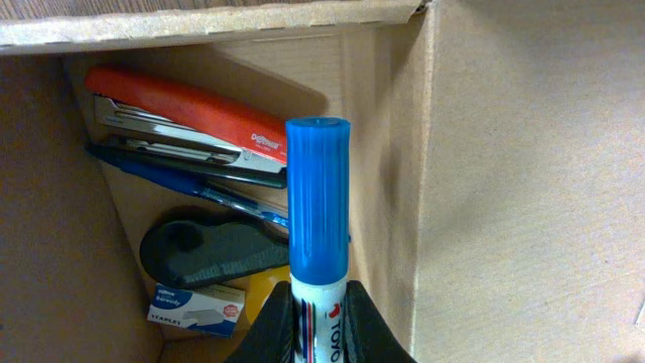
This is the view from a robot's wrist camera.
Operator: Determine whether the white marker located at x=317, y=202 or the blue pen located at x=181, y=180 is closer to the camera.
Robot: It looks like the white marker is nearer.
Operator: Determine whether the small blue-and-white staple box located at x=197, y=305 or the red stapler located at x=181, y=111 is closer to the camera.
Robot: It looks like the red stapler is nearer.
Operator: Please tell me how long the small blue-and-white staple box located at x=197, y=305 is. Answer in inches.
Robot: 2 in.
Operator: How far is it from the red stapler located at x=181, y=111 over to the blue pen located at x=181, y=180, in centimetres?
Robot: Close to 4 cm.
